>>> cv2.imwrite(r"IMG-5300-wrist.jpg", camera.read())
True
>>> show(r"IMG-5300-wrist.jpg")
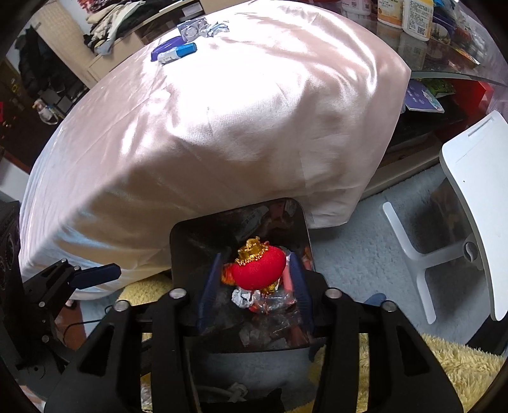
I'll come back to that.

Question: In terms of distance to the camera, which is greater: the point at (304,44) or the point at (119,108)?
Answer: point at (119,108)

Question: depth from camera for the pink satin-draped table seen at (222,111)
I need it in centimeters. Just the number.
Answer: 12.1

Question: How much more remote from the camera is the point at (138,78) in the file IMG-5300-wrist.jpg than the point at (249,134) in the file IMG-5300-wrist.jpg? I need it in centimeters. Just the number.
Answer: 8.0

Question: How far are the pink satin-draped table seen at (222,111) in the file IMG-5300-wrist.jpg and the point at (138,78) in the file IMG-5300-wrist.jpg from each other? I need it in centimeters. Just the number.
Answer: 22.6

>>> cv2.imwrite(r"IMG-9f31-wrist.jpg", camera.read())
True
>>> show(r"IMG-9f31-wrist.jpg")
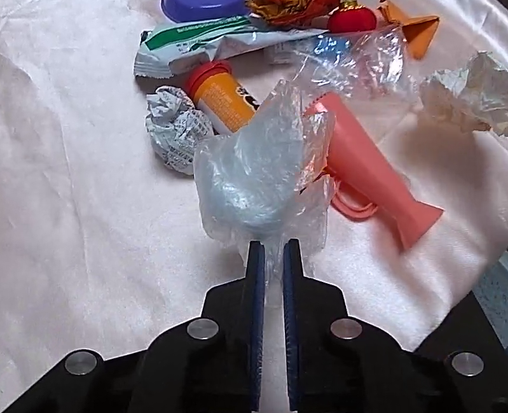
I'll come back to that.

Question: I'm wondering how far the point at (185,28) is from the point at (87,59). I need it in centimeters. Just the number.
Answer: 7.7

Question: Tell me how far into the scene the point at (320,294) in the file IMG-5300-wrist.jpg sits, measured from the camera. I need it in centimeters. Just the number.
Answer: 7.7

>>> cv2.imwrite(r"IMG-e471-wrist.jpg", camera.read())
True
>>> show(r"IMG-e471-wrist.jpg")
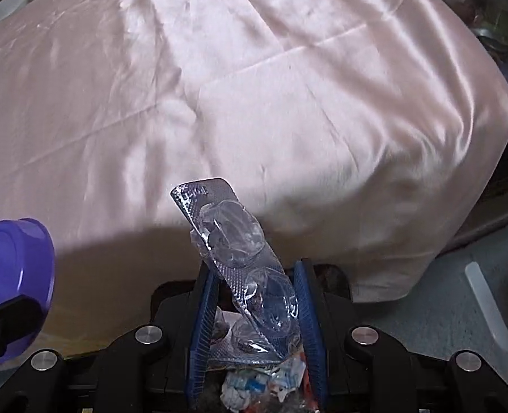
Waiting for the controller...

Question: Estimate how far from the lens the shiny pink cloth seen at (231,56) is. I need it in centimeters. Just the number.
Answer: 25.4

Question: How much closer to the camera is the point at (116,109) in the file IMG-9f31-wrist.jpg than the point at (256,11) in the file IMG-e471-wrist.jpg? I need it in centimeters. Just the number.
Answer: 5.0

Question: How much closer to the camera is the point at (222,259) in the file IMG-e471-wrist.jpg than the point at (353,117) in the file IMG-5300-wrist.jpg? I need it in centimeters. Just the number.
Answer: 2.4

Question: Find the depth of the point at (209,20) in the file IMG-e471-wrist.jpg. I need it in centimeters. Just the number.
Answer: 28.8

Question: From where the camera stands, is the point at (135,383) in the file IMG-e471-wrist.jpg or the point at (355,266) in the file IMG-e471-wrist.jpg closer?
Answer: point at (135,383) in the file IMG-e471-wrist.jpg

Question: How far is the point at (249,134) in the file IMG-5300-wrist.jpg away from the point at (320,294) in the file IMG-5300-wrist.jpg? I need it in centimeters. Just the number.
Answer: 11.1

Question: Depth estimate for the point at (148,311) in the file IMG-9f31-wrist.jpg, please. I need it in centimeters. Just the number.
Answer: 18.2

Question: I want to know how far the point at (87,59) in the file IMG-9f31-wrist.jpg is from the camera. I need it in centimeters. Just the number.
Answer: 24.9

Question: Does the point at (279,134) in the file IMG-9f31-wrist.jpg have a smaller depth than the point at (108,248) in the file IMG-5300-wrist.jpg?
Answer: Yes.

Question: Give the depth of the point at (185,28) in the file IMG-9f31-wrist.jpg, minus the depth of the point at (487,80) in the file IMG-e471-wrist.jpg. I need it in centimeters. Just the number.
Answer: 4.7

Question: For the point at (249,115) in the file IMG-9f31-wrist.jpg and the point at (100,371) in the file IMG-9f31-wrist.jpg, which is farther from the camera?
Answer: point at (249,115) in the file IMG-9f31-wrist.jpg

